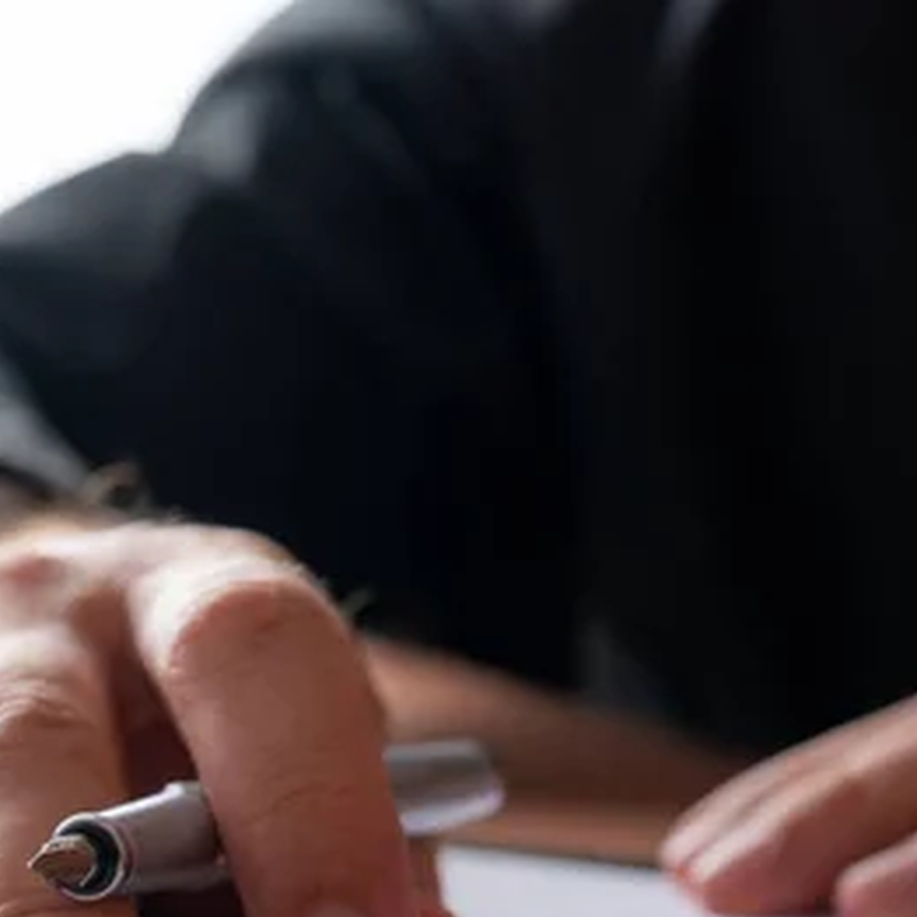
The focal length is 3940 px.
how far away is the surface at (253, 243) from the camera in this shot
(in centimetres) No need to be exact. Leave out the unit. 83
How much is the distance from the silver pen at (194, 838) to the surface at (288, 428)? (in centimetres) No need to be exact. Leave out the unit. 36
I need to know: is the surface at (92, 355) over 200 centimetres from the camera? No
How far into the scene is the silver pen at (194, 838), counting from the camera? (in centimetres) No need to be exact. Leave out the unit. 48
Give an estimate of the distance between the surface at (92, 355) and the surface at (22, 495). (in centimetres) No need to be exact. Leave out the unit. 14
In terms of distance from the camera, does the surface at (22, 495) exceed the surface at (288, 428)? No
